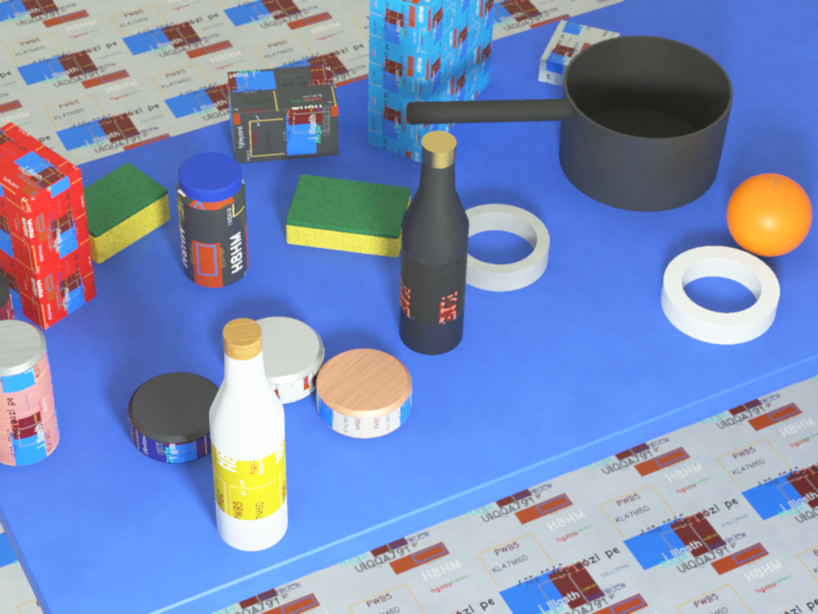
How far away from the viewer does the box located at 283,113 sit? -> 1.97 metres
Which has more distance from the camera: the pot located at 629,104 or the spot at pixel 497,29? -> the spot at pixel 497,29
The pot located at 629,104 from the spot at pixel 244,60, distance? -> 1.17 metres
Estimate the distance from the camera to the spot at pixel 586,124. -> 1.93 metres
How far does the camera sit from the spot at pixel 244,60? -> 3.13 metres
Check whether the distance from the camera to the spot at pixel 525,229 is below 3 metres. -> yes
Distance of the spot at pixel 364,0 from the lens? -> 3.25 metres
